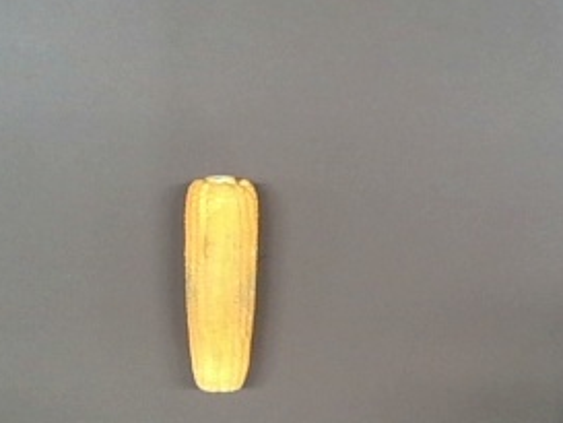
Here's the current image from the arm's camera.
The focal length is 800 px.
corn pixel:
x=223, y=283
